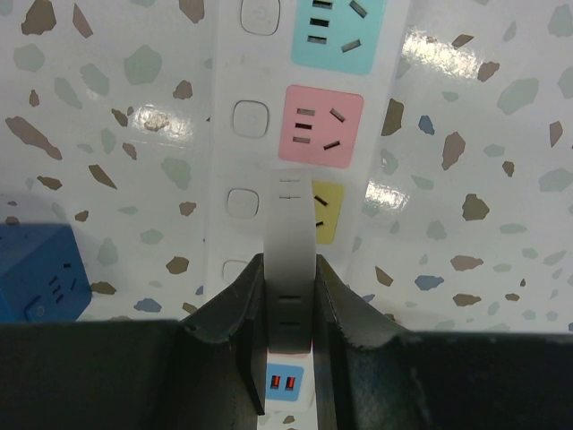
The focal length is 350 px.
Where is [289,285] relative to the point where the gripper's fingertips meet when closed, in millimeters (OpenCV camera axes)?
(0, 3, -37)

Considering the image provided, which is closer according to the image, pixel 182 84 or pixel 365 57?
pixel 365 57

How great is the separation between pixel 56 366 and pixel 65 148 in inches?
7.82

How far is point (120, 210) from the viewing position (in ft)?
0.687

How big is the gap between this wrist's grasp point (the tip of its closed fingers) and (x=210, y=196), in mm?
55

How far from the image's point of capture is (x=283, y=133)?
0.158 m

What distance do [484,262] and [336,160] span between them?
133 mm

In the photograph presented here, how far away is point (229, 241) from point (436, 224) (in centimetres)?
12.4

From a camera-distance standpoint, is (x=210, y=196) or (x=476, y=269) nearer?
(x=210, y=196)

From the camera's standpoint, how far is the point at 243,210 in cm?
17.6

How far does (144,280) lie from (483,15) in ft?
0.795

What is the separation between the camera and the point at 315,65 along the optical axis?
146 mm

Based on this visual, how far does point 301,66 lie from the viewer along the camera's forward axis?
14.6 centimetres

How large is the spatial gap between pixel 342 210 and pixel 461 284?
115 mm

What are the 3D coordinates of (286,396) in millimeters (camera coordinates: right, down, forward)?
(-5, 115, 229)

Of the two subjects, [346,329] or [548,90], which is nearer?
[346,329]

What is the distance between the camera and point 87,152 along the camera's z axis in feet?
0.635

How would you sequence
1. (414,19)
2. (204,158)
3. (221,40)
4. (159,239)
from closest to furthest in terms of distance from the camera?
(221,40), (414,19), (204,158), (159,239)

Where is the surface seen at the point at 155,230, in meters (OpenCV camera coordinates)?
(-0.085, 0.006, 0.215)

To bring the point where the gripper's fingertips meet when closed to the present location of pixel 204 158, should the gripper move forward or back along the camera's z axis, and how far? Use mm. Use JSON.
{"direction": "forward", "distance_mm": 46}

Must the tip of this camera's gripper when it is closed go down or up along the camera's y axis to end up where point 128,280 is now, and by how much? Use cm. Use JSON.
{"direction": "down", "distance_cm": 2.2}

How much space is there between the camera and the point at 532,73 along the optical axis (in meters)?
0.176

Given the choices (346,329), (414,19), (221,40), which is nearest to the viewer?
(346,329)

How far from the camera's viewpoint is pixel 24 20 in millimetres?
165

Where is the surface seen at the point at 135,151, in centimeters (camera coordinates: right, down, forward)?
(-8.7, -3.8, 19.4)

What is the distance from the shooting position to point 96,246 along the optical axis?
0.221 m

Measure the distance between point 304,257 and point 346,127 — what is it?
0.240 ft
